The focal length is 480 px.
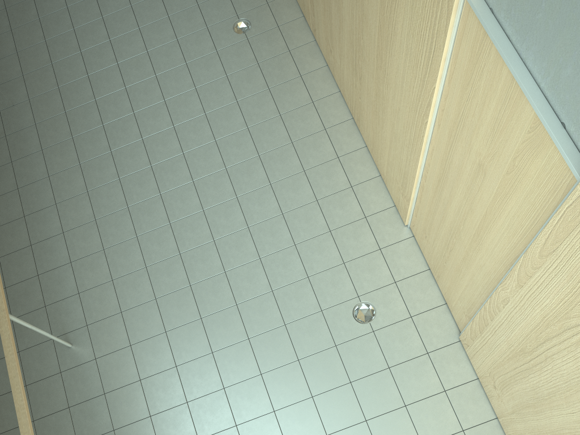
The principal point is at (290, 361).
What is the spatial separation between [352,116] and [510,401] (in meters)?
2.88

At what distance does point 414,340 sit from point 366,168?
1616 millimetres

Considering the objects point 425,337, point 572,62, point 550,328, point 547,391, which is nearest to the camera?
point 572,62

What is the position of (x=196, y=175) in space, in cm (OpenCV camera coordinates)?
(-86, -171, 442)

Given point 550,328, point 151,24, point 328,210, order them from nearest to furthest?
point 550,328
point 328,210
point 151,24

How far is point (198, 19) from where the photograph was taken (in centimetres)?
485

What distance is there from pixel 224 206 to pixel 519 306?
8.92 feet

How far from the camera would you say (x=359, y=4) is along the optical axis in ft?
10.6

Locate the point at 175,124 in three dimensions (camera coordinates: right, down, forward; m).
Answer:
(-1.09, -2.26, 4.58)

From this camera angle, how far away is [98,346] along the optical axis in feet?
13.5

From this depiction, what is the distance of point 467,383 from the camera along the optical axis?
3685 mm

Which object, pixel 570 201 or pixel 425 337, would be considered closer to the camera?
pixel 570 201

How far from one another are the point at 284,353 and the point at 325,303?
21.5 inches

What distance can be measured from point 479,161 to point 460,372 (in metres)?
1.68

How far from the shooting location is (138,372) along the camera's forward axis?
13.2ft

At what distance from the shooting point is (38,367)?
4.15 m

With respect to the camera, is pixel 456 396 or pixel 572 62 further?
pixel 456 396

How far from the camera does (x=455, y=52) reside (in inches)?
92.5

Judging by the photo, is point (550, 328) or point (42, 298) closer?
point (550, 328)

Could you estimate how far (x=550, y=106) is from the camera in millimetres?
1898

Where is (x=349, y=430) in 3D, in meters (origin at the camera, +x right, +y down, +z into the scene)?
(0.46, 0.53, 3.71)

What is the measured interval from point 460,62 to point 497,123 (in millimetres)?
396

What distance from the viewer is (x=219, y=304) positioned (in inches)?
161
